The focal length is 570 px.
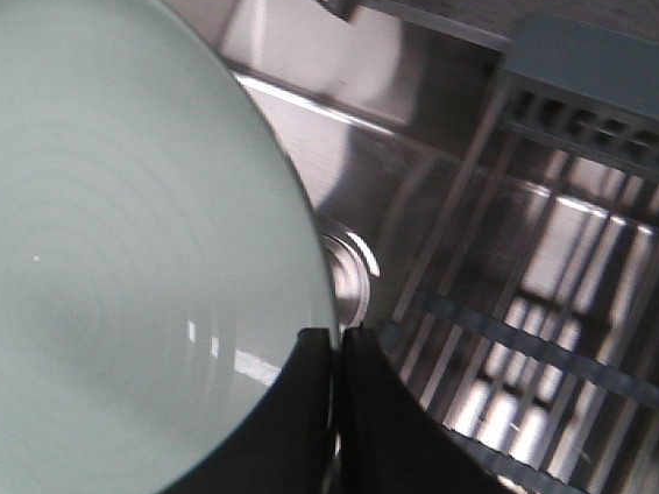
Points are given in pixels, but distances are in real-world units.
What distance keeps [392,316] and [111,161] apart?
19.8 centimetres

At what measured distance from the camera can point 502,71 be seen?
0.291m

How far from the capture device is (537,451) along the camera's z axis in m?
0.341

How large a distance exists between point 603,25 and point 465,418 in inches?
9.04

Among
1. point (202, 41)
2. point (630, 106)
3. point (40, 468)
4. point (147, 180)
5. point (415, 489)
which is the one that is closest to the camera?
point (415, 489)

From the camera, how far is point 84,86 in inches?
5.86

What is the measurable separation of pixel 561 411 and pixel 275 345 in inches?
10.05

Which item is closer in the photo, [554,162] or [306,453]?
[306,453]

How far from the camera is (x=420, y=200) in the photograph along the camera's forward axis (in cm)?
48.8

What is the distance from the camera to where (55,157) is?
0.516 ft

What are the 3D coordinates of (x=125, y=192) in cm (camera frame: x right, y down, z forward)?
(-5.3, -1.4, 15.2)

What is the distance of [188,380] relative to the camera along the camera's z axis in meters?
0.157

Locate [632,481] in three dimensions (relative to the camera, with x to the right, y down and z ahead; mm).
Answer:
(170, 131, 328)

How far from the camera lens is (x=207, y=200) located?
0.145 metres

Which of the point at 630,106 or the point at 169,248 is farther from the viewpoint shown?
the point at 630,106

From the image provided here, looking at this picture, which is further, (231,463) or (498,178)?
(498,178)

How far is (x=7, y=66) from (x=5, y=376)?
91mm

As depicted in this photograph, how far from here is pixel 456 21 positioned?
11.75 inches

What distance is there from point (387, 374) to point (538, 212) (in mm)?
299

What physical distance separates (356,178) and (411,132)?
6.3 cm

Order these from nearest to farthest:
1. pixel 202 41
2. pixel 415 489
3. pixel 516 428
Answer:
pixel 415 489 < pixel 202 41 < pixel 516 428

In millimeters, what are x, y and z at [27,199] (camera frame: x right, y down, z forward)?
(-84, -13, 163)

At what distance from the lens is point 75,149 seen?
155mm
